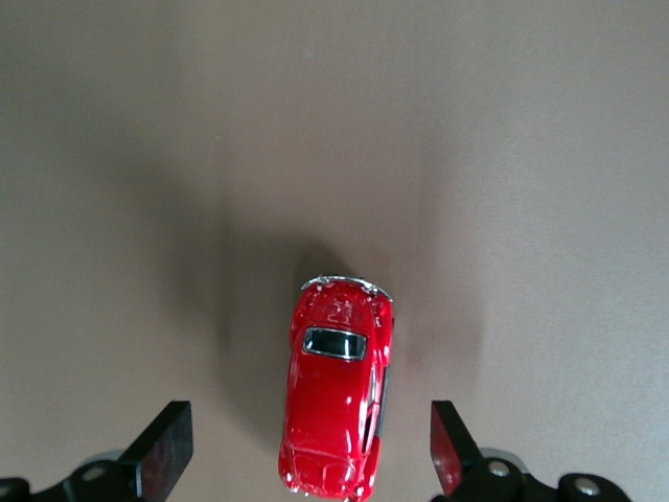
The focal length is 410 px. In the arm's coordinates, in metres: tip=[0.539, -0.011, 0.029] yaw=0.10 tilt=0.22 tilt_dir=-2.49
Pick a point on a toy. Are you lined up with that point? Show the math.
Toy: pixel (338, 403)
Where the gripper would land: (312, 408)
Offset right in the picture ≈ 0.012 m
Offset up in the picture ≈ 0.009 m
Picture right, in the arm's axes = (cos(yaw), sin(yaw)) = (cos(0.10), sin(0.10)) = (0.995, 0.100)
Picture up, in the arm's axes = (-sin(yaw), cos(yaw)) = (-0.100, 0.995)
Move = offset right * picture right + offset up * picture up = 0.012 * (0.995, 0.100) + 0.009 * (-0.100, 0.995) = (0.011, 0.010) m
Goal = tip + move = (0.539, -0.011) + (0.011, 0.010) = (0.550, -0.001) m
Length of the move = sqrt(0.011^2 + 0.010^2) = 0.015 m
Lined up (within 0.02 m)? 0.015 < 0.02, so yes
